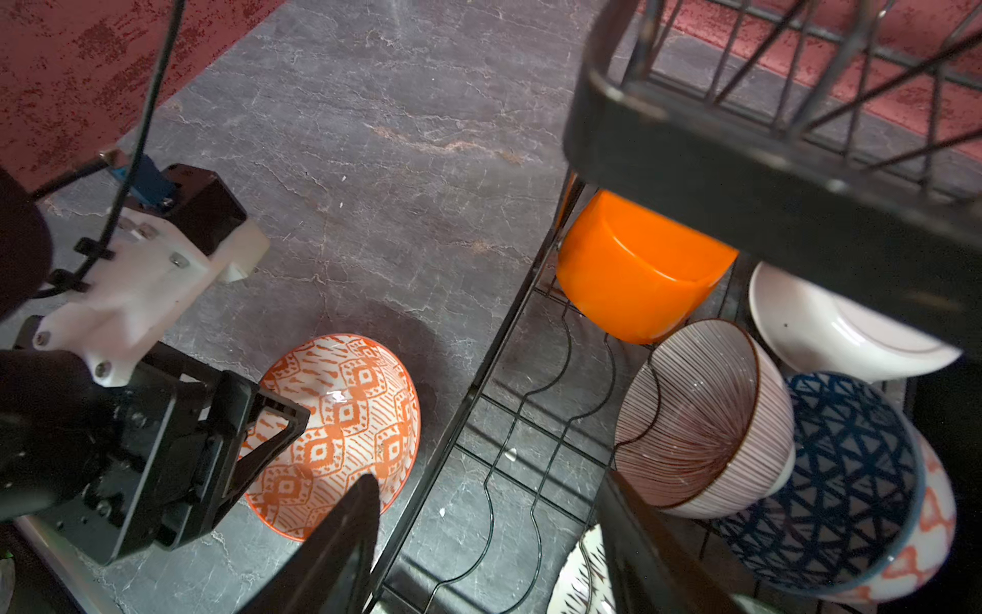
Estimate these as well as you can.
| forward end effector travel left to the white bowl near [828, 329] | 127 millimetres |
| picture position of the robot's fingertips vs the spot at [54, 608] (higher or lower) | higher |
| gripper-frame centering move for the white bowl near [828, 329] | right by 216 millimetres, down by 25 millimetres |
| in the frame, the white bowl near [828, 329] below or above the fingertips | above |
